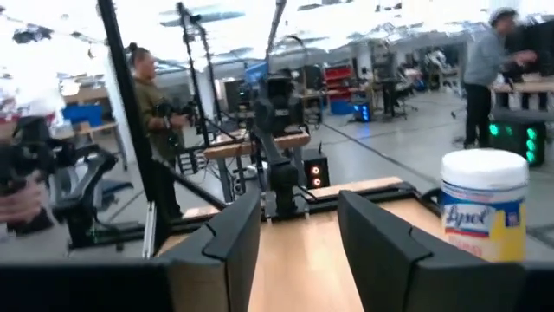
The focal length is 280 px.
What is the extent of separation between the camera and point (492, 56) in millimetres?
3072

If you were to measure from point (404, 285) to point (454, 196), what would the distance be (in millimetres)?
436

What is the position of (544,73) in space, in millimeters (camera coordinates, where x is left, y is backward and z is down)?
(-3040, -3145, -943)

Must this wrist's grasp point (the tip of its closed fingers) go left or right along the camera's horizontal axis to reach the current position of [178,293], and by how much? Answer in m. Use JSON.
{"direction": "left", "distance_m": 0.023}

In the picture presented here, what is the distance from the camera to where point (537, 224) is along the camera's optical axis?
1.96 meters

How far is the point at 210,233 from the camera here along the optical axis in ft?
0.23

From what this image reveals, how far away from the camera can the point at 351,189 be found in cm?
88.9

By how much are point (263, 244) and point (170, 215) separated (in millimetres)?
308

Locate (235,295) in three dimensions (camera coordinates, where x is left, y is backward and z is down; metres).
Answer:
(0.010, -0.067, 0.033)

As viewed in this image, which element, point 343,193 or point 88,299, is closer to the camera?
point 88,299

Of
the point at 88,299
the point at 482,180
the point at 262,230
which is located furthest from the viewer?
the point at 262,230

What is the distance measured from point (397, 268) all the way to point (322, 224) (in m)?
0.69

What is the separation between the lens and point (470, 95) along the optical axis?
10.782ft

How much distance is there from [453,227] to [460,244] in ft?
0.09

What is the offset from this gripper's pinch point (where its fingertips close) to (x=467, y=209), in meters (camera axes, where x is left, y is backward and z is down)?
(-0.272, -0.302, 0.059)

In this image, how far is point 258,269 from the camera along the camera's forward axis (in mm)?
587

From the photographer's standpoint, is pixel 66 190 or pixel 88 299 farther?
pixel 66 190

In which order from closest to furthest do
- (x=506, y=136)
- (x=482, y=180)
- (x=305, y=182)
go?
(x=482, y=180)
(x=305, y=182)
(x=506, y=136)

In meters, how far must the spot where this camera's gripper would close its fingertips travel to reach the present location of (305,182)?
2.48

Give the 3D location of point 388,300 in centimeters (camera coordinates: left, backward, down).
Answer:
(-2.8, -7.0, 3.6)

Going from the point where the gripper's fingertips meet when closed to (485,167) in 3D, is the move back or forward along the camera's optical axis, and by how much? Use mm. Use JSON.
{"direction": "forward", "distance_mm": 283}

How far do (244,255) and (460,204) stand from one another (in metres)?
0.45

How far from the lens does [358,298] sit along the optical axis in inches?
18.47

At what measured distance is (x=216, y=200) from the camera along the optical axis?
0.79 meters

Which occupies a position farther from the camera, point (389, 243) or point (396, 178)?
point (396, 178)

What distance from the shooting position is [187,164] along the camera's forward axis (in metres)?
2.13

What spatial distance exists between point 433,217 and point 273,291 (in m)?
0.43
